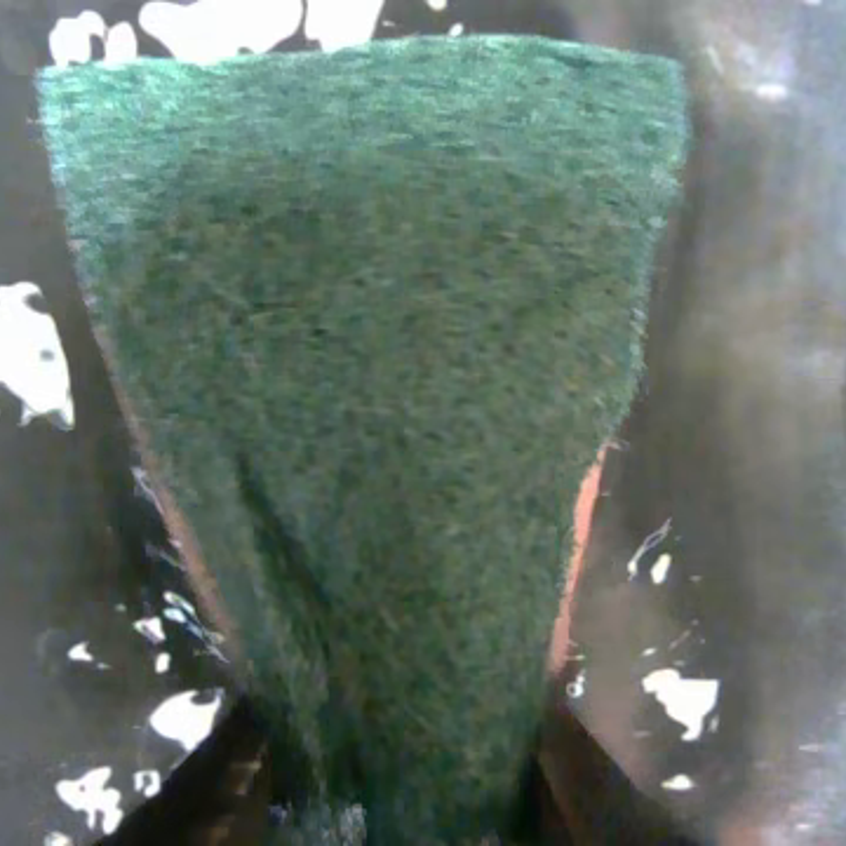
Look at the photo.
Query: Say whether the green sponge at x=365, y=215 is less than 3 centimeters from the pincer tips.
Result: No
